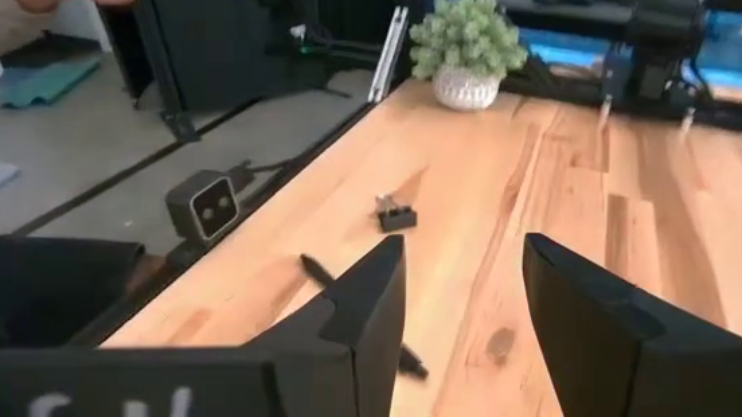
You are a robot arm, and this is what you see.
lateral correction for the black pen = left: 2 cm
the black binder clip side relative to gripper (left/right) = left
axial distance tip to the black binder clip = 26 cm
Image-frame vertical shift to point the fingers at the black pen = down
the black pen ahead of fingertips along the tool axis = 12 cm
